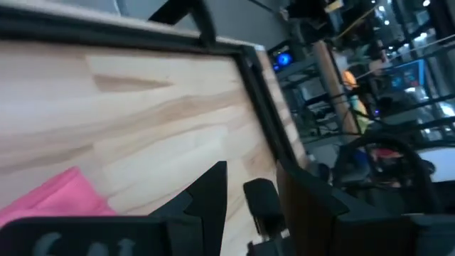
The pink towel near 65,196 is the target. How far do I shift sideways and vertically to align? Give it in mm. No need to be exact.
138 millimetres to the left, 54 millimetres down
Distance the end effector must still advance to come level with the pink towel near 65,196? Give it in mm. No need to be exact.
approximately 53 millimetres
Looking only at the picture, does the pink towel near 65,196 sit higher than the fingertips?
no
